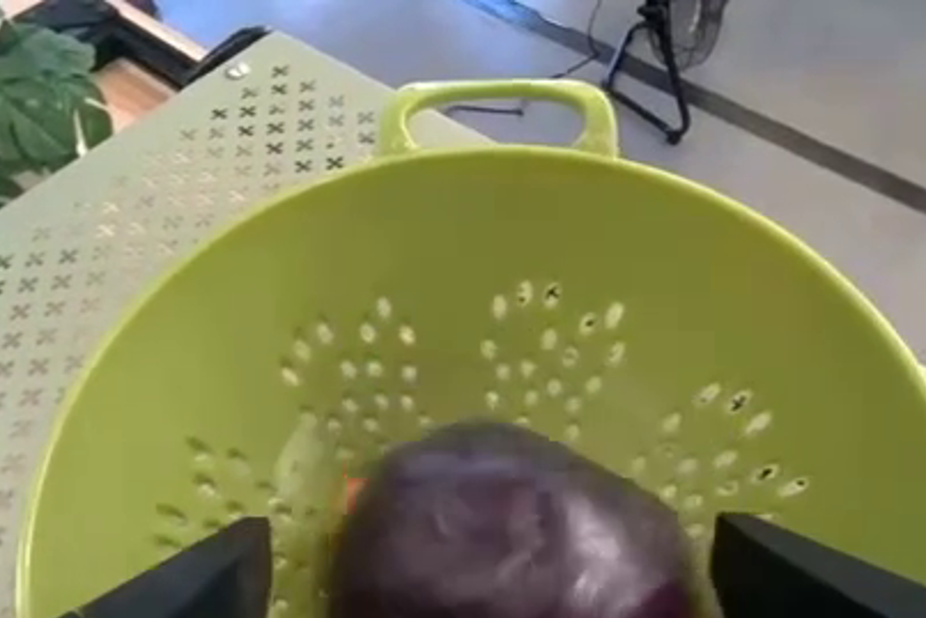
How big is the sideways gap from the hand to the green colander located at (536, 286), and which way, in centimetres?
Right by 1.2 centimetres.
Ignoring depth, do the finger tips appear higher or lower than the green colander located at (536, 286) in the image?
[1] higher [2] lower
[2]
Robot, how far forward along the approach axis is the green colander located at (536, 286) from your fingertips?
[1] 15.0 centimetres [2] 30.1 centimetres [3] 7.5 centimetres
[3]
